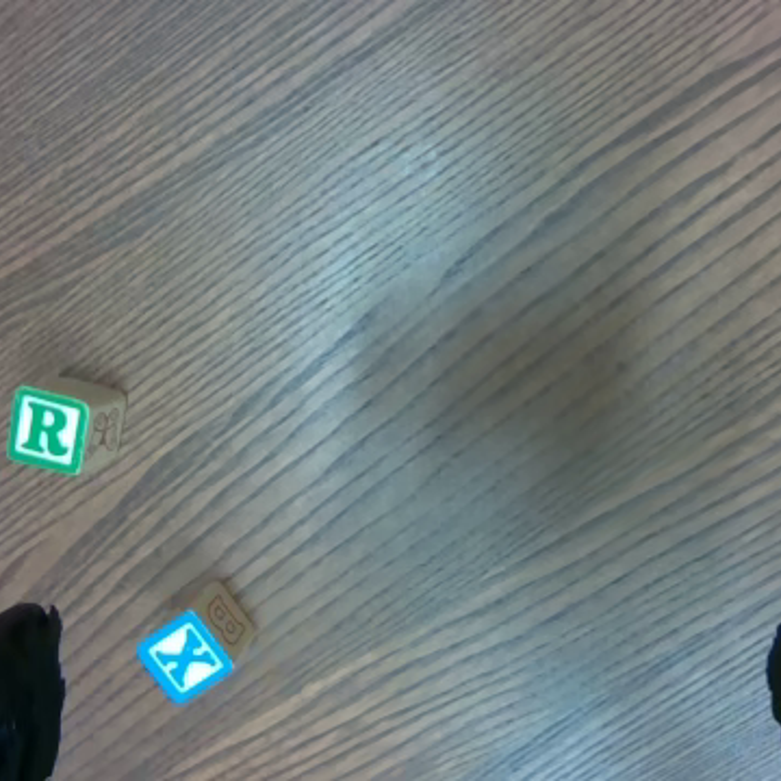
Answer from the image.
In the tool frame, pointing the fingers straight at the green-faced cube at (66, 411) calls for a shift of 0.141 m to the left and 0.048 m down.
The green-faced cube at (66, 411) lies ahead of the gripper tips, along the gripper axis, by 0.166 m.
